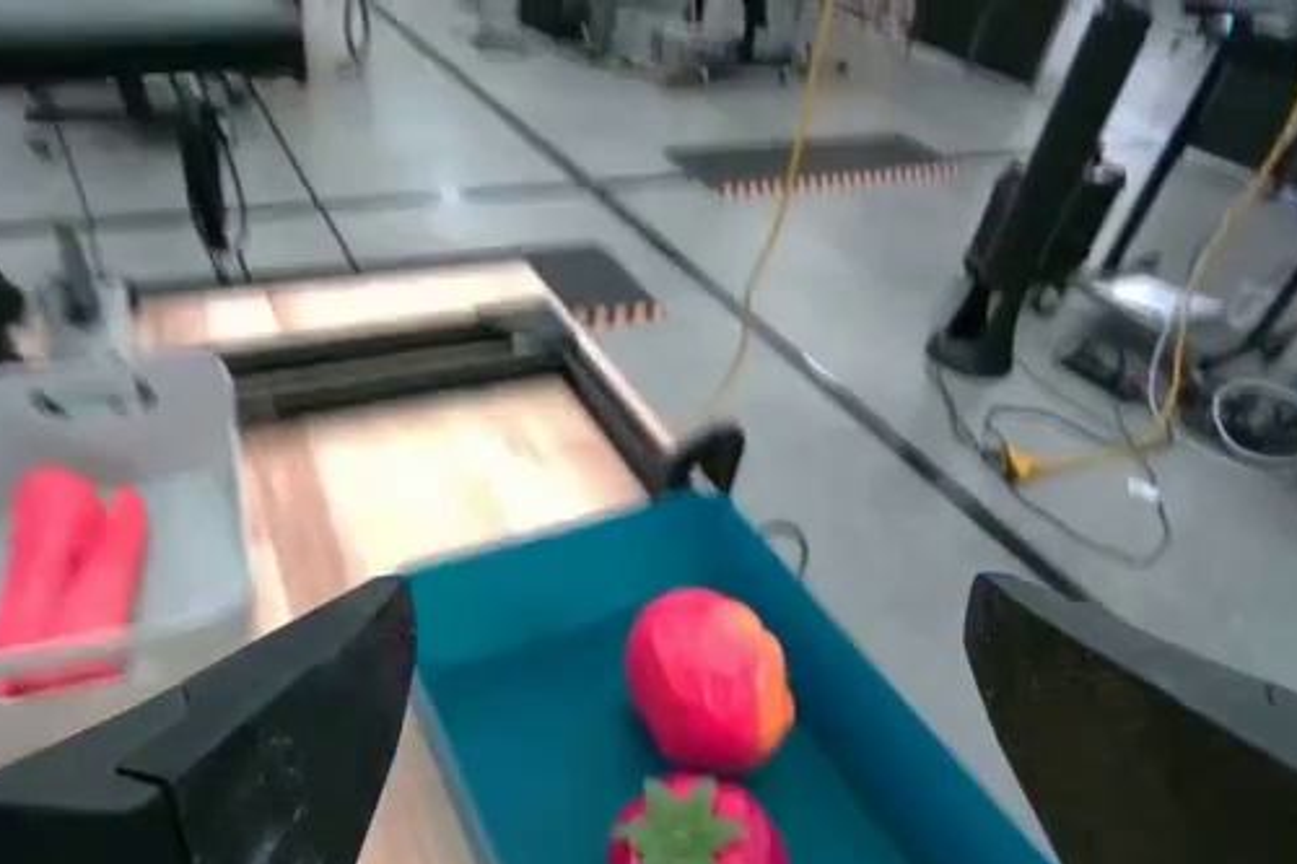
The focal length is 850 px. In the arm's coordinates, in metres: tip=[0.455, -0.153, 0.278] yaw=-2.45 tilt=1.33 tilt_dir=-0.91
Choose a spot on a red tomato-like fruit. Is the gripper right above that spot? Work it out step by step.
Red tomato-like fruit: at (699, 854)
Where the gripper would land: below the picture
Gap right in the picture ~ 0.048 m
Gap up in the picture ~ 0.102 m
Picture right, in the arm's axes = (cos(yaw), sin(yaw)) = (cos(-2.45), sin(-2.45)) = (-0.770, -0.638)
Picture up, in the arm's axes = (-sin(yaw), cos(yaw)) = (0.638, -0.770)
Move = gap right * picture right + gap up * picture up = 0.048 * (-0.770, -0.638) + 0.102 * (0.638, -0.770) = (0.028, -0.109) m
New position = tip + move = (0.455, -0.153) + (0.028, -0.109) = (0.483, -0.262) m
Distance to move = sqrt(0.028**2 + (-0.109)**2) = 0.113 m
Lined up (within 0.02 m)? 0.113 >= 0.02, so no
